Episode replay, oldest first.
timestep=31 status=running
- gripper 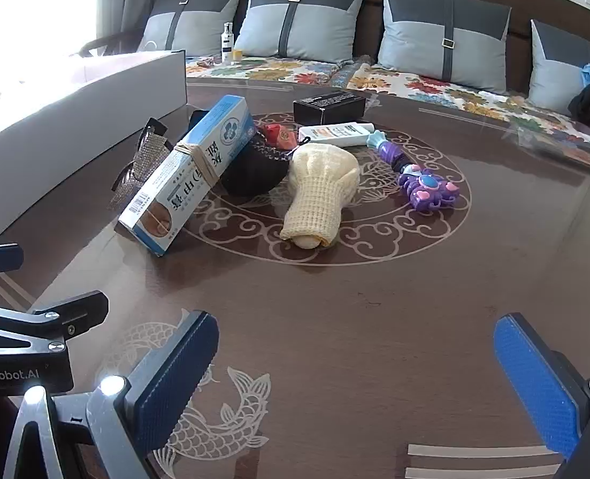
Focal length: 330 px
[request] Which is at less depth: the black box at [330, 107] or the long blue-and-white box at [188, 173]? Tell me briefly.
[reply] The closer one is the long blue-and-white box.
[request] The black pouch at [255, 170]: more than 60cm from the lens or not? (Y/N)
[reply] N
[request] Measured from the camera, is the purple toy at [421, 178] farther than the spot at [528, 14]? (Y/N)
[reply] N
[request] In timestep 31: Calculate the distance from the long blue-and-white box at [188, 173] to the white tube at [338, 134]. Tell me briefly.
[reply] Straight line: 22.0cm.
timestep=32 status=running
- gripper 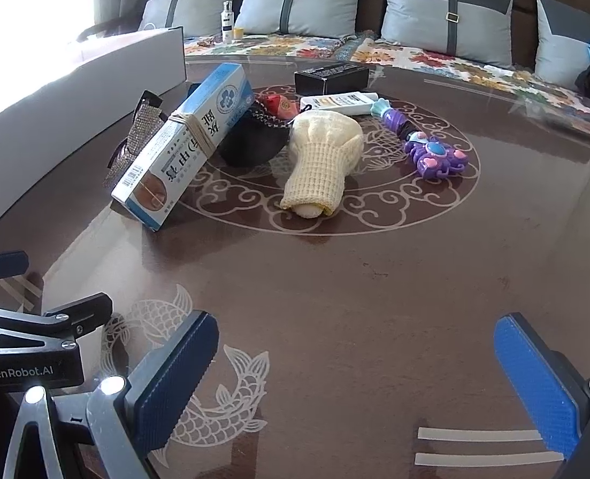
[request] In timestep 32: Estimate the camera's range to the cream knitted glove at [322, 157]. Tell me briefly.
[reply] It's about 23.7cm away.
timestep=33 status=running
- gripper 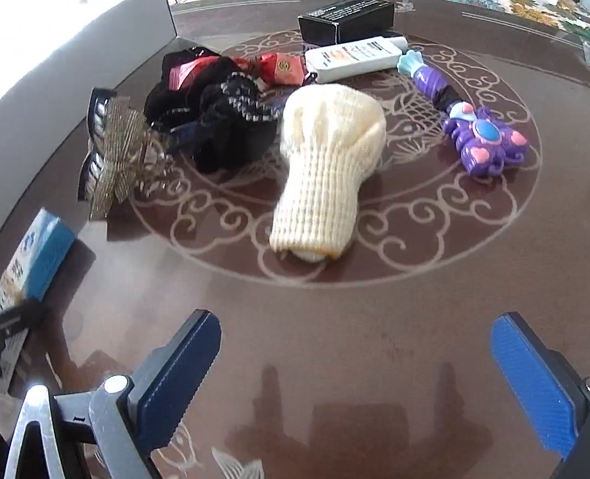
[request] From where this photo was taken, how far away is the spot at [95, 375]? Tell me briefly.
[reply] It's 15.7cm away.
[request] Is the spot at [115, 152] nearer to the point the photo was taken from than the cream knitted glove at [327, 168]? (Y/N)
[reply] N
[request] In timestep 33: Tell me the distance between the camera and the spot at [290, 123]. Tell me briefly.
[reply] Its depth is about 17.6cm.
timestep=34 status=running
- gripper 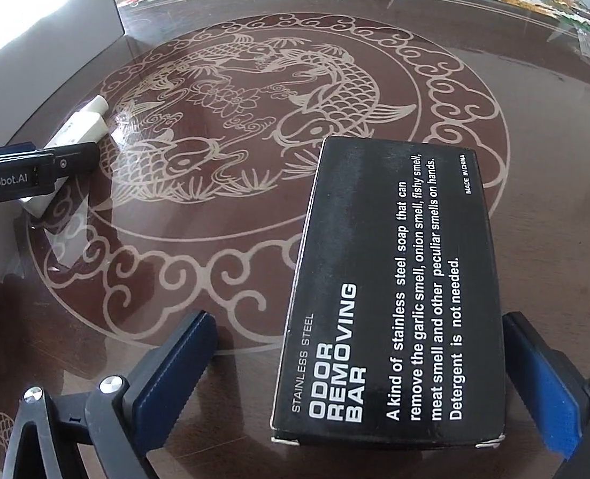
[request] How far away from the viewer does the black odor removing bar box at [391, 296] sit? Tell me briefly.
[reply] It's about 9.0cm away.
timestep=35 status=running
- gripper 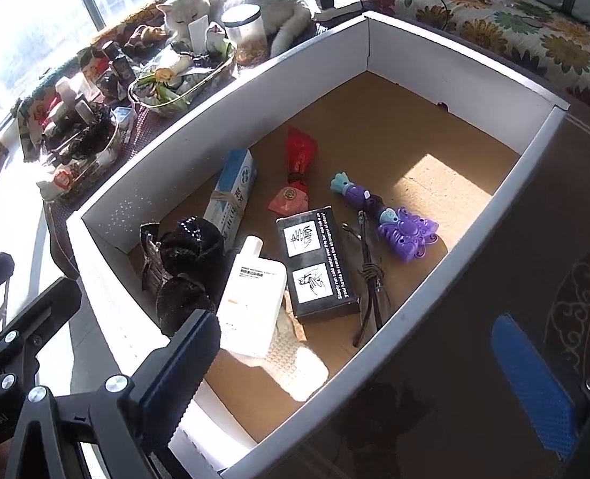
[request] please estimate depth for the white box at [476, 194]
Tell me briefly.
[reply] Its depth is about 33.0cm.
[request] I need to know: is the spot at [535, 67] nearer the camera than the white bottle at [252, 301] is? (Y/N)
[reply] N
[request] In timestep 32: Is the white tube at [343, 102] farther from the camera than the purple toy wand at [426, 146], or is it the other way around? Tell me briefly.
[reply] It would be the white tube.
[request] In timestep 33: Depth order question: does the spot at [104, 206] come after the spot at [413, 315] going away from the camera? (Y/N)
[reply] Y
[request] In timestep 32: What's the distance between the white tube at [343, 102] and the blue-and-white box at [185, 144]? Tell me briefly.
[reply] Around 22.4cm, point to point.
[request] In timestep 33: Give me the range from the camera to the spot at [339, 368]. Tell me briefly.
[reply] I'd say 14.3cm.
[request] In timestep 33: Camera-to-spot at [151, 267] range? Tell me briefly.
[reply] Its depth is about 19.0cm.
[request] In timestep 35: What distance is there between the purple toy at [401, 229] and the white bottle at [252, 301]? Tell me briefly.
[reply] The distance is about 15.7cm.
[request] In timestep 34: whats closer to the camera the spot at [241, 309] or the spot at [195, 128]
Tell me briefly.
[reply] The spot at [241, 309].
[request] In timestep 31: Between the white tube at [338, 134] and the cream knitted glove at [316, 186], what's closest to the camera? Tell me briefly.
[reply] That's the cream knitted glove.
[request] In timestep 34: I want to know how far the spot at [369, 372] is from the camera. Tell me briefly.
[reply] Its depth is about 7.8cm.
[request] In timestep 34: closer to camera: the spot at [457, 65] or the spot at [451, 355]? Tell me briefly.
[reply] Pretty sure it's the spot at [451, 355].
